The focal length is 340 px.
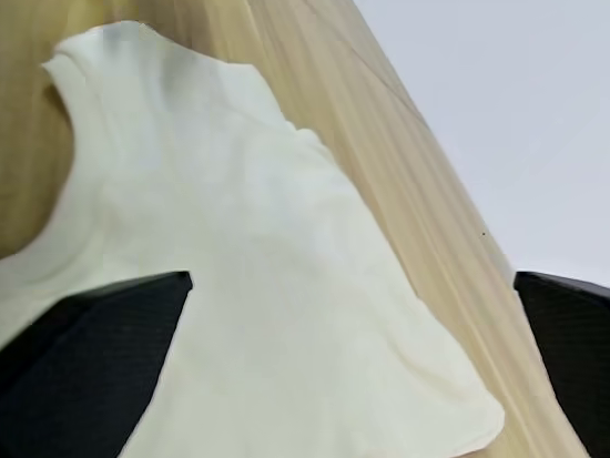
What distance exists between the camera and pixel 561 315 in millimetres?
73

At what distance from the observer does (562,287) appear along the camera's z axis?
73mm

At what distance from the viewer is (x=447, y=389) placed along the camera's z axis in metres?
0.291

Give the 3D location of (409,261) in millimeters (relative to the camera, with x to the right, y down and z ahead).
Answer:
(122, 37, 384)

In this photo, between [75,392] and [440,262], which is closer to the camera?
[75,392]

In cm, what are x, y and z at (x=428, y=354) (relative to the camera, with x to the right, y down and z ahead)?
(11.3, 11.5, 29.6)

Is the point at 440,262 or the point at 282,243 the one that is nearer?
the point at 282,243

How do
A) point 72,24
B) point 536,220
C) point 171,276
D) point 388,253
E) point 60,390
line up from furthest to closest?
1. point 536,220
2. point 388,253
3. point 72,24
4. point 171,276
5. point 60,390

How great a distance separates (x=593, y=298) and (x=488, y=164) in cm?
69.2

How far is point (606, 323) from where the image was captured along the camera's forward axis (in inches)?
2.29

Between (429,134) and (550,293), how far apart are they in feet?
2.229

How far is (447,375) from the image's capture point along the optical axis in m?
0.297

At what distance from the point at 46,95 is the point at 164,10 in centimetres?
16.8

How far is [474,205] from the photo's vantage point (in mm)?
655

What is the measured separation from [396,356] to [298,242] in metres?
0.128

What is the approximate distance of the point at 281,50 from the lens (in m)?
0.423

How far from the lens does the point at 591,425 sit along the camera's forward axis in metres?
0.062

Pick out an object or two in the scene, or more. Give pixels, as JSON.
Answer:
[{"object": "T-shirt", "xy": [239, 303]}]
